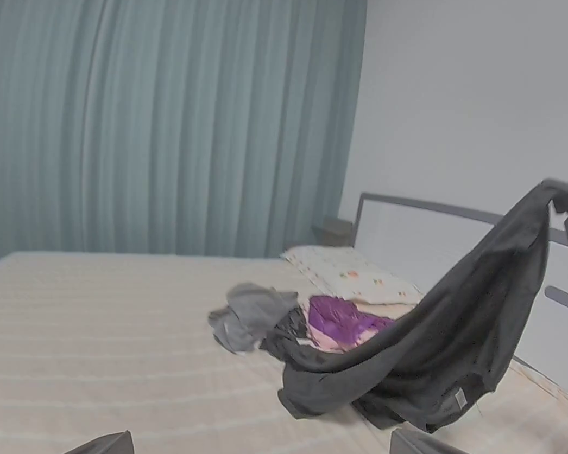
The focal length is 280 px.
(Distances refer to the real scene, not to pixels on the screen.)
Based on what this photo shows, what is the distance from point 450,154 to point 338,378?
1145 millimetres

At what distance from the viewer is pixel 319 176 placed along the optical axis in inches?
79.27

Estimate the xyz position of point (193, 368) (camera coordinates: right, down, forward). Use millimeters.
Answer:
(-190, 289, 515)

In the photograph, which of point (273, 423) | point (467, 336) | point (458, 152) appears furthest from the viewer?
point (458, 152)

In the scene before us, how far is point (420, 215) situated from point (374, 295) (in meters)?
0.47

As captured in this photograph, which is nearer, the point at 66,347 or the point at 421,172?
the point at 66,347

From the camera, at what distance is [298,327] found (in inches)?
29.56

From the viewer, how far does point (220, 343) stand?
0.63 metres

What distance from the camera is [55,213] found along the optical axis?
1.44m

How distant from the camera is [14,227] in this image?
4.433ft

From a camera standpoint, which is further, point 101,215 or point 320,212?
point 320,212

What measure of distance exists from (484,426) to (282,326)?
0.56 metres

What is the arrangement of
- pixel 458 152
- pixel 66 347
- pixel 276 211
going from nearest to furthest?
1. pixel 66 347
2. pixel 458 152
3. pixel 276 211

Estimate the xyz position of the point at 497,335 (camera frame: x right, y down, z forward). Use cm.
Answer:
(28.4, 12.4, 30.1)

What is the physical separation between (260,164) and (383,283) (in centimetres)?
109.9

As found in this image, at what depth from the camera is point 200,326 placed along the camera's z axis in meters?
0.70

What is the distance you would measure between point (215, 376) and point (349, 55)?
2.15 metres

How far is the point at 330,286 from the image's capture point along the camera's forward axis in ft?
3.62

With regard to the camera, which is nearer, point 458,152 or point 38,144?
point 458,152

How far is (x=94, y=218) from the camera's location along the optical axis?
5.018 ft

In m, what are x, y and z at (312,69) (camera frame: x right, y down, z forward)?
(0.198, -1.066, 1.852)

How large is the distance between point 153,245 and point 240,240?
0.56 metres

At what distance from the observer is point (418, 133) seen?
1.38 meters
